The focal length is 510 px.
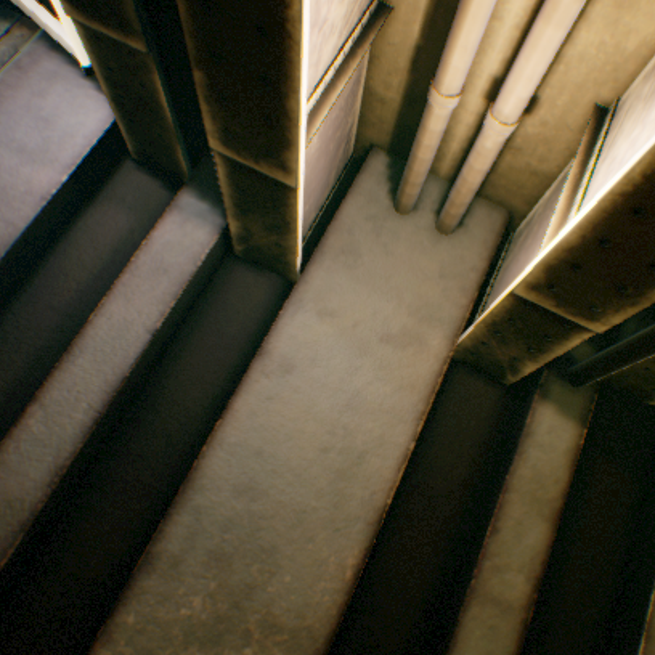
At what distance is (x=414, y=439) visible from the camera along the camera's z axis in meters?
4.27

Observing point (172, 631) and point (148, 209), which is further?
point (148, 209)

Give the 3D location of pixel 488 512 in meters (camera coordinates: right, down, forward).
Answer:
(1.37, 1.57, 4.18)

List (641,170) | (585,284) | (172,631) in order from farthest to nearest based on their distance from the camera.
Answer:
1. (172,631)
2. (585,284)
3. (641,170)

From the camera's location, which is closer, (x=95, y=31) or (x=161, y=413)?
(x=95, y=31)

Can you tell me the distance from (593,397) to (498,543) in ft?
5.21

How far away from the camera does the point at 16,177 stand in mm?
4845

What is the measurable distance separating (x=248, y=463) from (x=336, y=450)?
0.71 m

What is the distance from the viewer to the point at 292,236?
14.0 feet

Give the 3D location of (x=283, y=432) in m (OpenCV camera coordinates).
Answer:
(-0.35, 0.87, 4.22)

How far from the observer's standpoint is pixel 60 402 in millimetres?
4188

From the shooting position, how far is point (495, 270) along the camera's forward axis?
525 centimetres

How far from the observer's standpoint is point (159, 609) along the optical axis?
374 cm

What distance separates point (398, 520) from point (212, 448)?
170cm

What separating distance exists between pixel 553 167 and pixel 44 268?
467 cm

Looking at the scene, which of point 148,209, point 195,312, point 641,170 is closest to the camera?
point 641,170

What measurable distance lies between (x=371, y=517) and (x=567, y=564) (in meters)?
1.88

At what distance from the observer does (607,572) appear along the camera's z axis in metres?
4.31

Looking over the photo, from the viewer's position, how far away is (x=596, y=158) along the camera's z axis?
3.42 m

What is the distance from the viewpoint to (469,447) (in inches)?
182

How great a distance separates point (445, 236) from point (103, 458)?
3648 millimetres

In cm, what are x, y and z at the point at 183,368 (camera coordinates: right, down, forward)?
(-127, 38, 471)

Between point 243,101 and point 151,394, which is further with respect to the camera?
point 151,394
